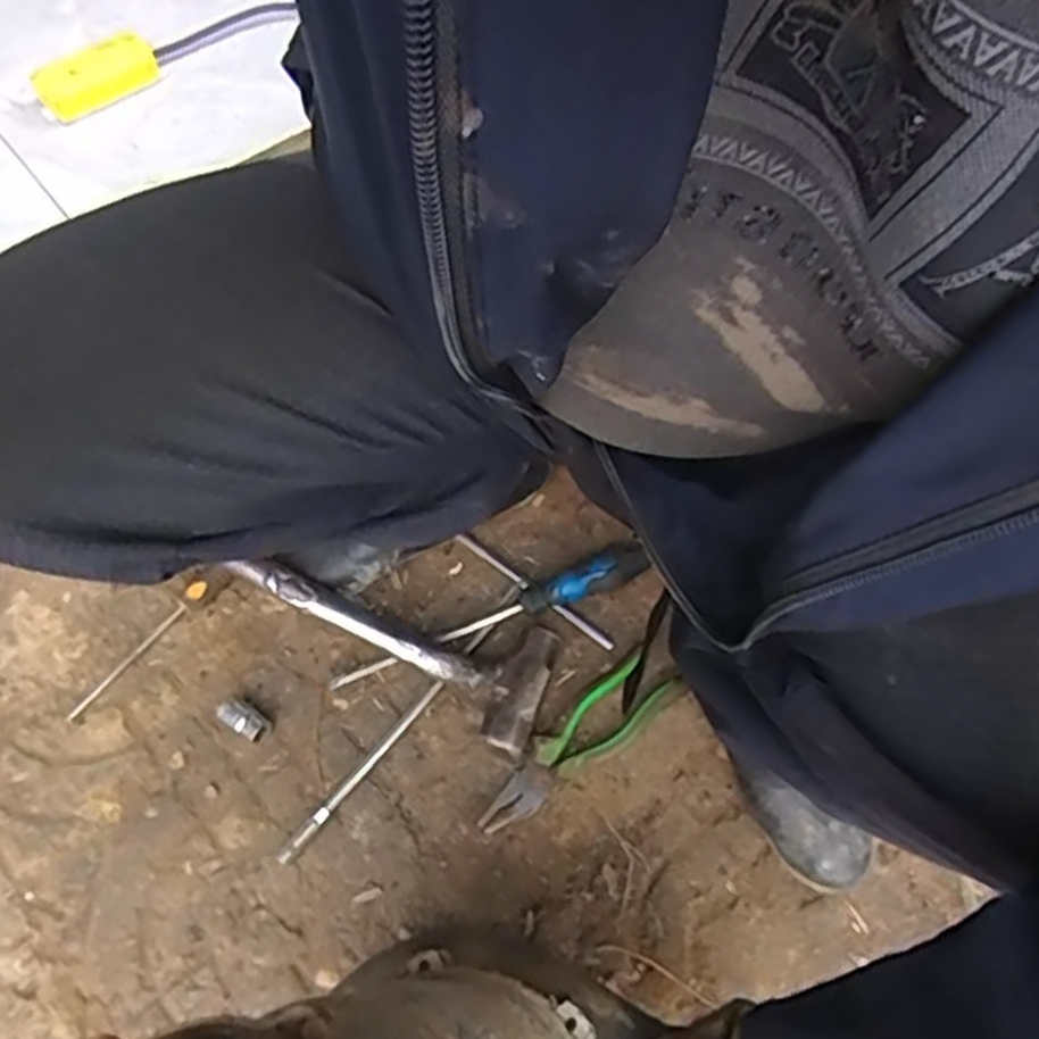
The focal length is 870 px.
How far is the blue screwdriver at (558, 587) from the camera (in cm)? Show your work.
Edges: (331, 690), (634, 543)
Physical size across the line of sight ≈ 27.9 cm
Apparent size = √((634 − 331)² + (690 − 543)²) = 337 px
Depth = focal length × physical size ÷ apparent size = 870 × 27.9 ÷ 337 = 72.0 cm
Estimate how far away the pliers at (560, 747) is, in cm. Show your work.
Edges: (504, 827), (666, 678)
Physical size across the line of sight ≈ 17.3 cm
Apparent size = √((666 − 504)² + (827 − 678)²) = 220 px
Depth = focal length × physical size ÷ apparent size = 870 × 17.3 ÷ 220 = 68.4 cm
